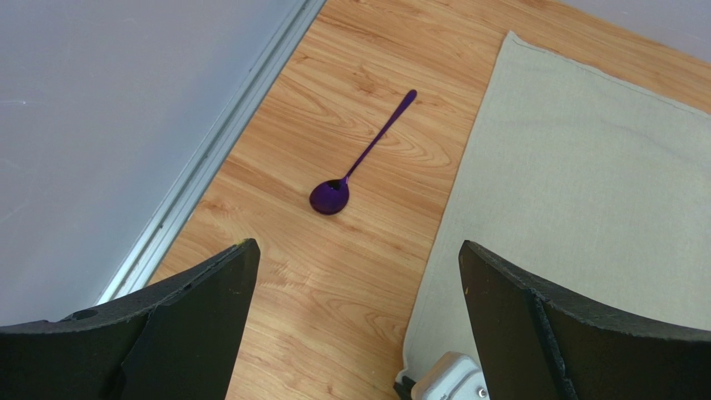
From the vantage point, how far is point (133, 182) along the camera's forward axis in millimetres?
374

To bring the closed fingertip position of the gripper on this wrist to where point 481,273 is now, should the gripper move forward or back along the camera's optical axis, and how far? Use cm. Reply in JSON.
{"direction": "back", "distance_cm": 2.7}

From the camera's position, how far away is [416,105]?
0.47 meters

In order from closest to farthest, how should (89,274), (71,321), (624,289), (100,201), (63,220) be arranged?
(71,321) < (63,220) < (100,201) < (89,274) < (624,289)

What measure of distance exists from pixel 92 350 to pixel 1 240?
316mm

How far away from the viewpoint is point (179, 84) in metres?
0.38

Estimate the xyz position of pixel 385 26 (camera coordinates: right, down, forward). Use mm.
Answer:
(34, -246, 499)

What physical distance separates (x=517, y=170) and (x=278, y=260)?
1.015 ft

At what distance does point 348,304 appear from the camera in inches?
15.20

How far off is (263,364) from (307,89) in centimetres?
32.4

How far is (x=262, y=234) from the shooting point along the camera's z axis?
0.40 m

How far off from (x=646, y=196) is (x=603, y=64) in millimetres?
201

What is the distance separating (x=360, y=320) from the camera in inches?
15.05

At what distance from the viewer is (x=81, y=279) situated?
360 mm

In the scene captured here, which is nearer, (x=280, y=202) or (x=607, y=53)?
(x=280, y=202)

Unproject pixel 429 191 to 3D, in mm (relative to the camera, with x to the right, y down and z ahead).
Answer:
(83, -14, 432)

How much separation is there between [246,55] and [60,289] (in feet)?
1.11

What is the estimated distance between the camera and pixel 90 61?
27.9cm

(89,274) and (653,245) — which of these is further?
(653,245)

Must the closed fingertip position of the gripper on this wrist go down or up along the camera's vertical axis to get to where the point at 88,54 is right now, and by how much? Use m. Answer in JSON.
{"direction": "up", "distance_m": 0.134}

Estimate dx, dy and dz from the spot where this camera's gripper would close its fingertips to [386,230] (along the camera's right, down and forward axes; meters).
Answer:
(0.030, 0.012, 0.265)

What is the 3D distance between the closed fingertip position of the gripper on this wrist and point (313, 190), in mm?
262

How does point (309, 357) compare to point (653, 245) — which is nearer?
point (309, 357)

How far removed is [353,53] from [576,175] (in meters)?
0.33

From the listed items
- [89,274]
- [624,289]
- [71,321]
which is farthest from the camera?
[624,289]

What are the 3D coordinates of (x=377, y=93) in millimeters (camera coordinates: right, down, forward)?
(23, -142, 466)

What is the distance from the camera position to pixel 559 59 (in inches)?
19.98
